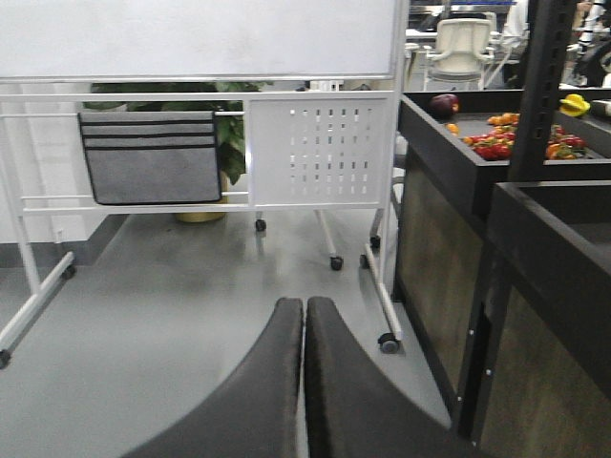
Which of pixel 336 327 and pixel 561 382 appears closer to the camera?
pixel 336 327

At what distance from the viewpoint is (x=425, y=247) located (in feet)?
4.61

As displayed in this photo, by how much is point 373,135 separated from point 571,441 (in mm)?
1025

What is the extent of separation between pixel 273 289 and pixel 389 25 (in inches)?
41.54

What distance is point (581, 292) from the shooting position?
58.8 centimetres

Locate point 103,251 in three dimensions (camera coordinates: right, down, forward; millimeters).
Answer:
(-923, 168, 2181)

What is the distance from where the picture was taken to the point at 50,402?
1349mm

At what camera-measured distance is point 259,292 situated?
1.87 meters

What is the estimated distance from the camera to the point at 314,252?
2.18m

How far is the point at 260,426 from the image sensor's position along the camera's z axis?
6.5 cm

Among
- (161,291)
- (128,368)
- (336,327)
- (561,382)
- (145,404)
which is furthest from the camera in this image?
(161,291)

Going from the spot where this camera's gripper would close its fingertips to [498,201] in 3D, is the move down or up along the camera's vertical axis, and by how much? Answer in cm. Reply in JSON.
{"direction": "up", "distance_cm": 5.2}

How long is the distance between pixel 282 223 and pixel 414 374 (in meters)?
1.21

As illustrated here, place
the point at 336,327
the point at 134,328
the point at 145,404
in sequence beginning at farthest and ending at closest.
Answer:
the point at 134,328 > the point at 145,404 > the point at 336,327

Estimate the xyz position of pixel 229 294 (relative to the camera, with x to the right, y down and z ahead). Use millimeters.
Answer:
(-294, 313, 1853)

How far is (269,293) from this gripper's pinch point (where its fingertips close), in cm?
176.6

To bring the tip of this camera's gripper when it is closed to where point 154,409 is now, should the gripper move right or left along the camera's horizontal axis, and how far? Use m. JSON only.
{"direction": "left", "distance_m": 0.418}

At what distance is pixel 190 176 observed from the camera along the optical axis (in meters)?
1.53

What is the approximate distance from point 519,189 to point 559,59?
212 mm

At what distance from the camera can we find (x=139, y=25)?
4.418ft

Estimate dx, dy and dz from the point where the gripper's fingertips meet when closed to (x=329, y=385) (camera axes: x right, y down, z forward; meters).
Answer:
(0.004, -0.002, -0.042)

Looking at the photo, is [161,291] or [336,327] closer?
[336,327]

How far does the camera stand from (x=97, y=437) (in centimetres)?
124.4

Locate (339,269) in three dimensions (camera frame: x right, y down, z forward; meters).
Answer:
(0.148, 0.235, 2.020)

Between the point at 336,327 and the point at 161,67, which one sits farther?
the point at 161,67

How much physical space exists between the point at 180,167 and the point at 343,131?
53.2 cm

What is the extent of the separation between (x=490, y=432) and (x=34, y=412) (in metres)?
1.18
